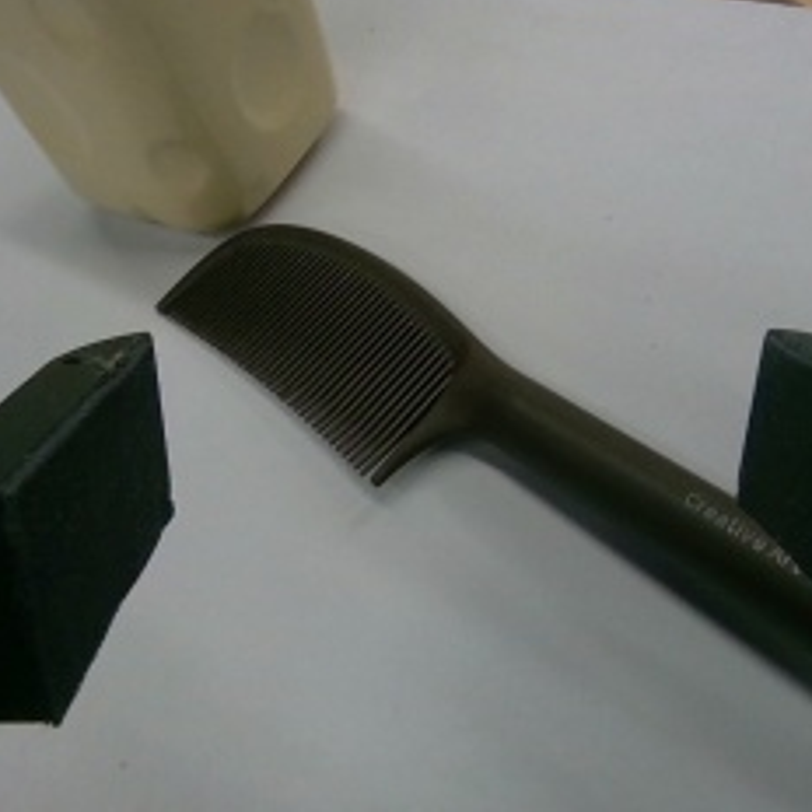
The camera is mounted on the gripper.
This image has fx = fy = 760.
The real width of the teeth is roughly 41 mm.
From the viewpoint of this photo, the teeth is 218 mm away.
